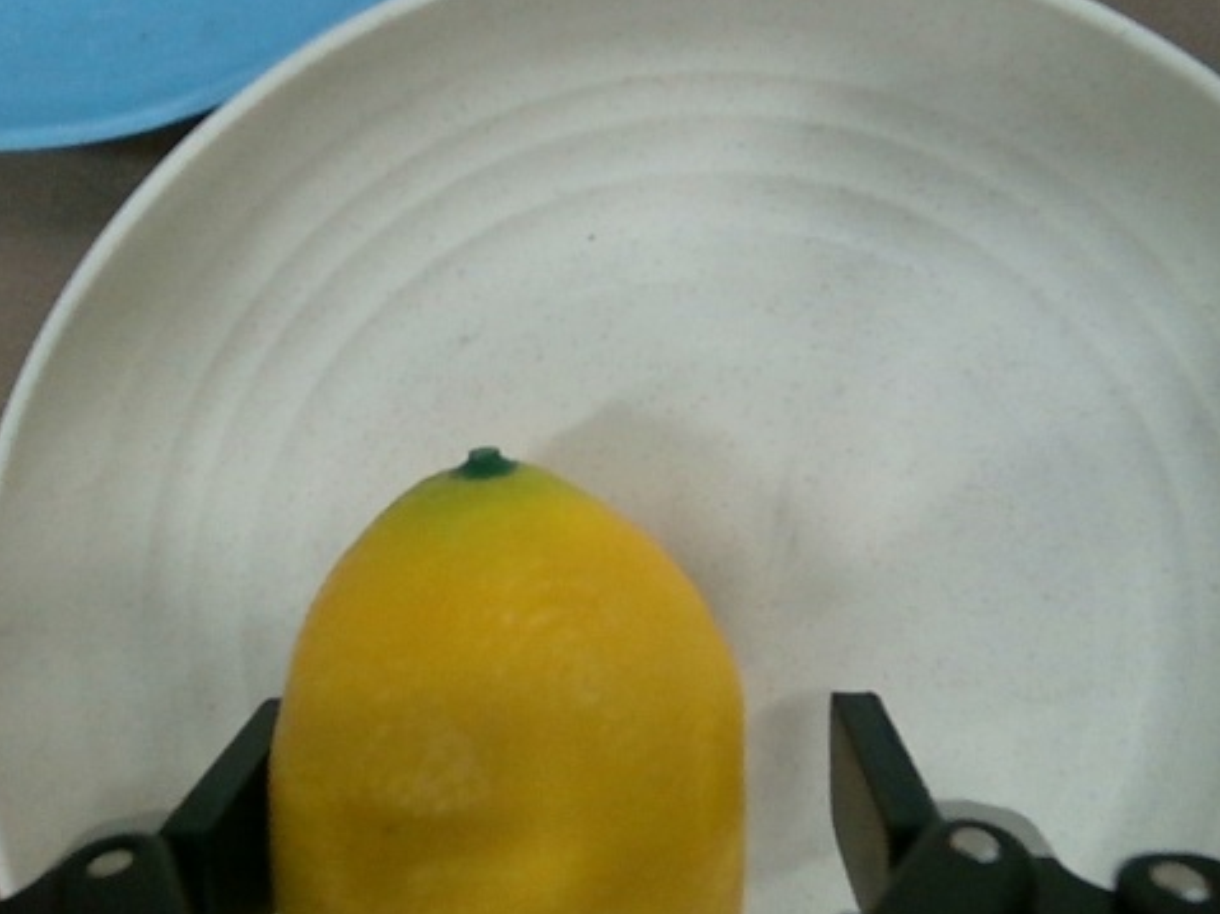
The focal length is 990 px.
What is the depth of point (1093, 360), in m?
0.15
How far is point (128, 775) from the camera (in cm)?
15.1
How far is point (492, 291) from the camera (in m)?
0.16
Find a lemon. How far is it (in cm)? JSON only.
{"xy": [510, 752], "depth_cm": 11.0}
